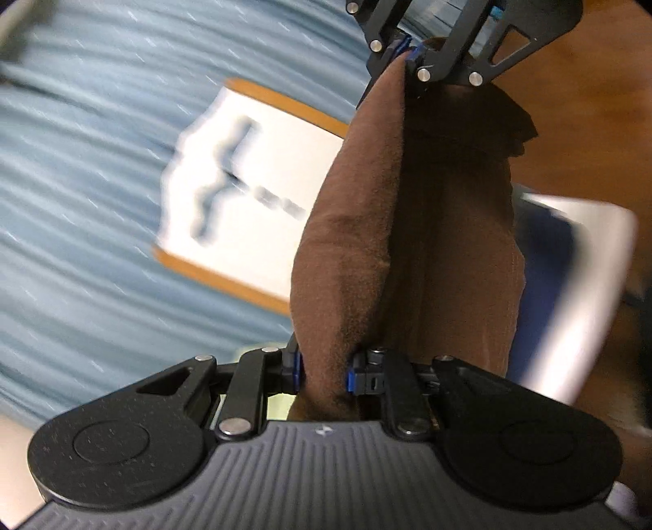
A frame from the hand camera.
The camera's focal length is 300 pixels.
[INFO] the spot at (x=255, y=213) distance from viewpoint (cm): 54.2
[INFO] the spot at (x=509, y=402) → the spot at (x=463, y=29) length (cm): 16.7
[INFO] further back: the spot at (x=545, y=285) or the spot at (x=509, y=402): spot at (x=545, y=285)
